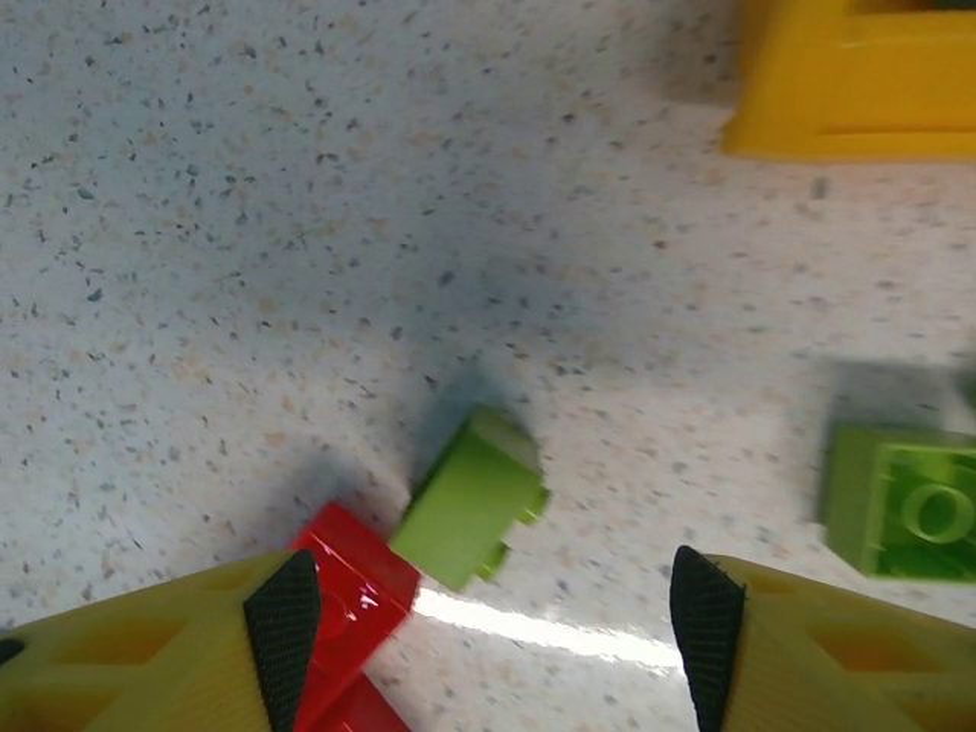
Q1. How wide must the gripper open to fit around the small lime green brick near <470, 500>? Use mm. Digits only.
A1. 21

Q2. From this vantage point, how far off is the small lime green brick near <470, 500>? Use mm. Digits only.
A2. 124

Q3. Depth to the red brick near <346, 586>, please. Use mm. Digits only.
A3. 135

Q4. hey which is further back, the yellow bin or the table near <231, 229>
A4. table

Q5. The small lime green brick near <470, 500> — how long is it? Use mm. Digits only.
A5. 42

